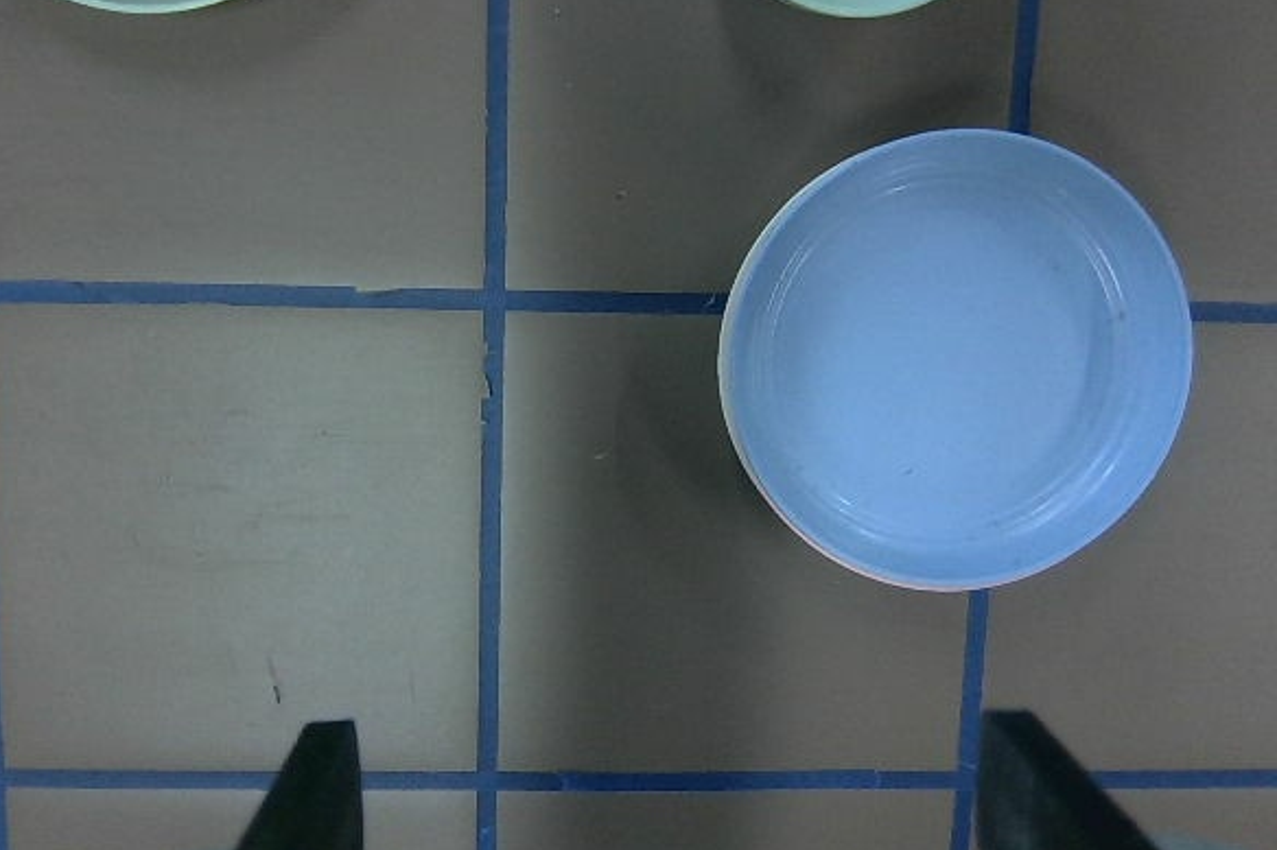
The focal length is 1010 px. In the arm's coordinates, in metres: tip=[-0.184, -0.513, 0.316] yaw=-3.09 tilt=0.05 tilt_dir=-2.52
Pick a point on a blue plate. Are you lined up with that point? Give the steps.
Blue plate: at (958, 339)
Where the gripper would land: (587, 436)
Gap right in the picture ~ 0.175 m
Gap up in the picture ~ 0.043 m
Picture right, in the arm's axes = (cos(yaw), sin(yaw)) = (cos(-3.09), sin(-3.09)) = (-0.999, -0.052)
Picture up, in the arm's axes = (-sin(yaw), cos(yaw)) = (0.052, -0.999)
Move = gap right * picture right + gap up * picture up = 0.175 * (-0.999, -0.052) + 0.043 * (0.052, -0.999) = (-0.173, -0.052) m
Target = tip + move = (-0.184, -0.513) + (-0.173, -0.052) = (-0.357, -0.565) m
Length of the move = sqrt((-0.173)**2 + (-0.052)**2) = 0.181 m
Lined up (within 0.02 m)? 0.181 >= 0.02, so no
